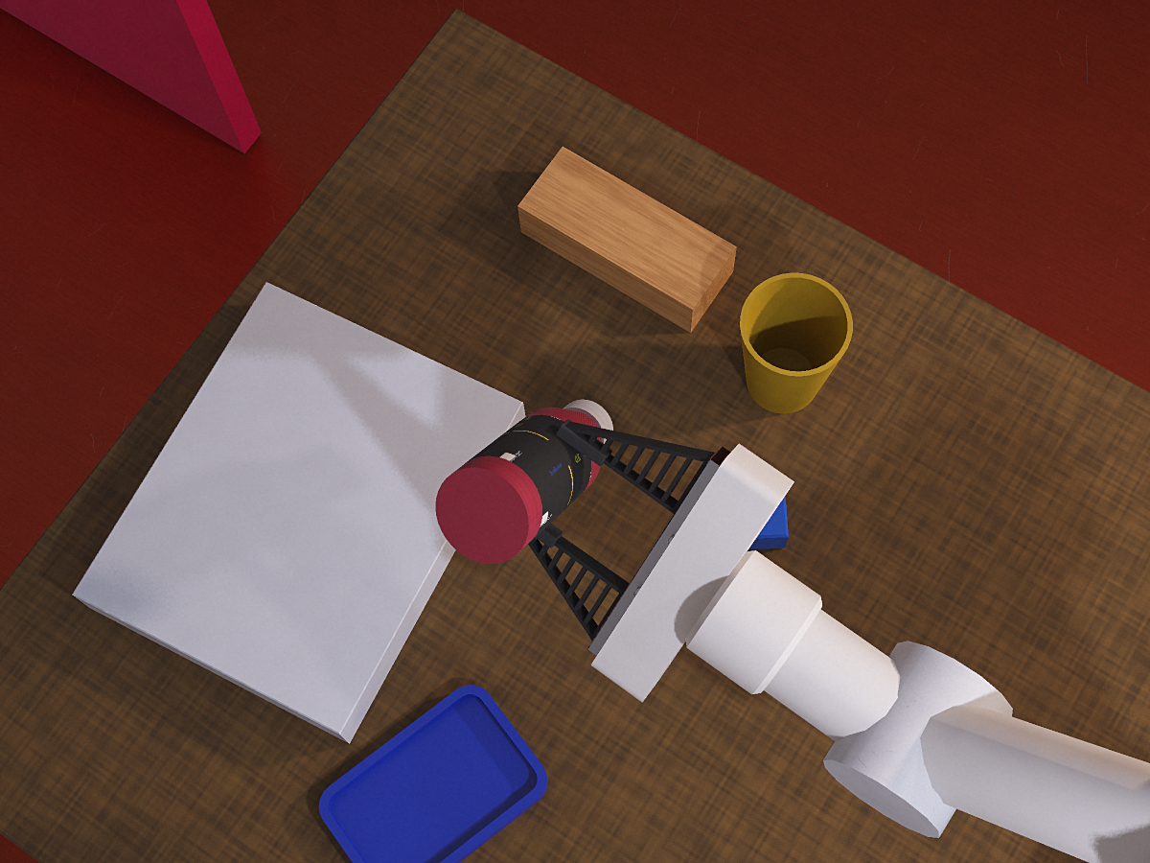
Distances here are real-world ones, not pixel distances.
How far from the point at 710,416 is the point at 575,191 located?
16.8 cm

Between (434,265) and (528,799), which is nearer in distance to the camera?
(528,799)

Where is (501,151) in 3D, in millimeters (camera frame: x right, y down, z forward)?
(-49, -188, 1087)

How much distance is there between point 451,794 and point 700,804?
144mm

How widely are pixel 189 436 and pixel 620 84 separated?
1216mm

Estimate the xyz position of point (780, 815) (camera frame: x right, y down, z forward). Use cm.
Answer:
(11.9, 22.1, 93.6)

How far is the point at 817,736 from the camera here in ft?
3.119

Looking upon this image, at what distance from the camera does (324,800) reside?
934 millimetres

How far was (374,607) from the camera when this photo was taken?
949mm

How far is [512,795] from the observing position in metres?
0.942

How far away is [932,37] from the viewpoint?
6.853 feet

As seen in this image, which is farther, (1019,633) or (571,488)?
(1019,633)

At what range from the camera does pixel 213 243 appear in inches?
79.57

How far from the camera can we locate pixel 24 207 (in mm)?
2046

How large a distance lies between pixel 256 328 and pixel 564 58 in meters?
1.177

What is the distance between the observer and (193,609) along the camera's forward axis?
95.1cm
